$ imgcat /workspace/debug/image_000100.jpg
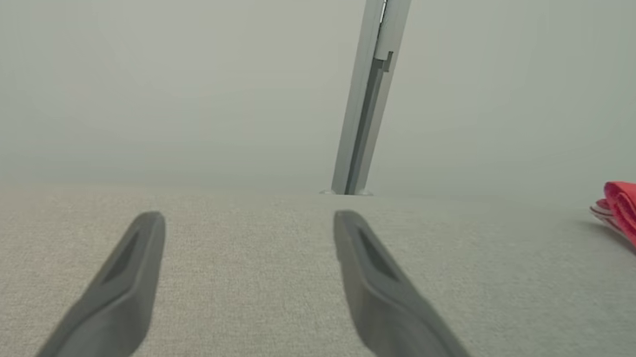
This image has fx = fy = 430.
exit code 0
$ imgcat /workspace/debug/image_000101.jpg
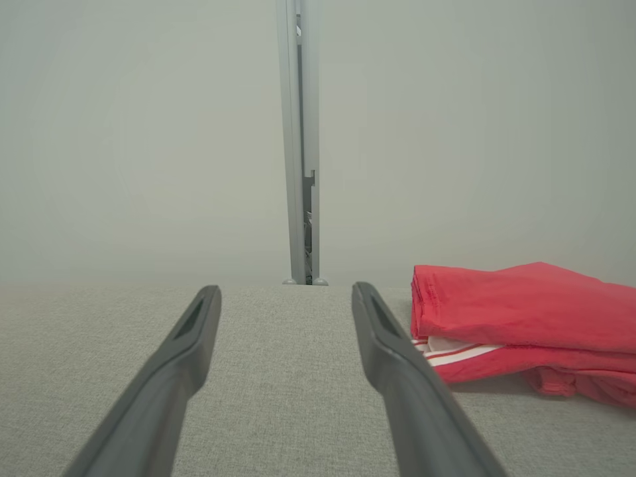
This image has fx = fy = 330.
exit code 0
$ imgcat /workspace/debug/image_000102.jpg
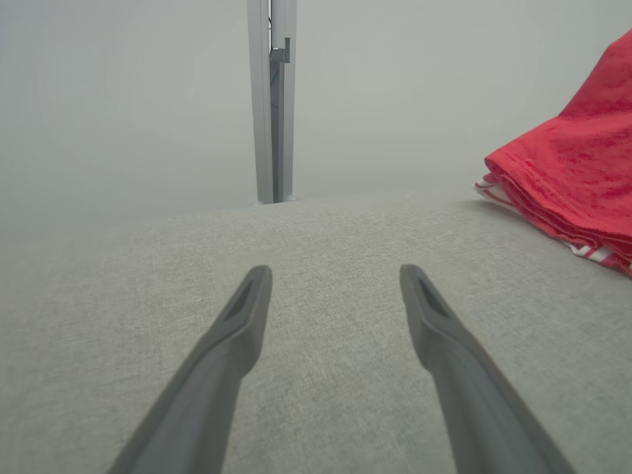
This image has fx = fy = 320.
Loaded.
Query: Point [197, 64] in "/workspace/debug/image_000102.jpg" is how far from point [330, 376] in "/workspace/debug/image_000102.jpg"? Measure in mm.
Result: 484 millimeters
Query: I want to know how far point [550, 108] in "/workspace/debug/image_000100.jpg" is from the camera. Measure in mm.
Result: 849 millimeters
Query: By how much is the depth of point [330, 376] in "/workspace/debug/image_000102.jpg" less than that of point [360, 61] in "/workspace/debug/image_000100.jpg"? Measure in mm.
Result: 607 millimeters
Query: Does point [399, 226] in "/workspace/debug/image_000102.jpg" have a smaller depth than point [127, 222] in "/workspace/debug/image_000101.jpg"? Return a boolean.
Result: true
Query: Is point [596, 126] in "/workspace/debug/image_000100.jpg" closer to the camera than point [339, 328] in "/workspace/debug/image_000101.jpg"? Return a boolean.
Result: false
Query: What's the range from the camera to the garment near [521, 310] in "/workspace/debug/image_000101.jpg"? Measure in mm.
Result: 295 millimeters
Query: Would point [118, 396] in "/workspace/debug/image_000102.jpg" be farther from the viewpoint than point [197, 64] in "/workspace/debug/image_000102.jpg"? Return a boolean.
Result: false
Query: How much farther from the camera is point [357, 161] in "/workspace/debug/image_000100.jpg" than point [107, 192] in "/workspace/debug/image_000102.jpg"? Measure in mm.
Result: 320 millimeters
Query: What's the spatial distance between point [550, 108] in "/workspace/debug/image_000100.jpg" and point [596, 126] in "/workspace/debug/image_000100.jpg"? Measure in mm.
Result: 113 millimeters
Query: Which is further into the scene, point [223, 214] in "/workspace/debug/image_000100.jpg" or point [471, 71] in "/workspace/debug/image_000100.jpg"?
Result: point [471, 71] in "/workspace/debug/image_000100.jpg"
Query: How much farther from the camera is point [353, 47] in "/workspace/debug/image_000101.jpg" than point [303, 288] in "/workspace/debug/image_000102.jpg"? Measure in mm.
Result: 478 millimeters
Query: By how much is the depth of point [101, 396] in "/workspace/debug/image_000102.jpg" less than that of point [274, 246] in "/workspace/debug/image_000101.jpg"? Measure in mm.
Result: 648 millimeters
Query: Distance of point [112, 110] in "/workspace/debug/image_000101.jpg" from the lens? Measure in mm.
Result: 707 millimeters
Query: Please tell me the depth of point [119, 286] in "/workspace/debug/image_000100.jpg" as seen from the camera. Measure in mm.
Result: 73 millimeters
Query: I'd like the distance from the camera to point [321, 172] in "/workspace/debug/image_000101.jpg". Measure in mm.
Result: 727 millimeters
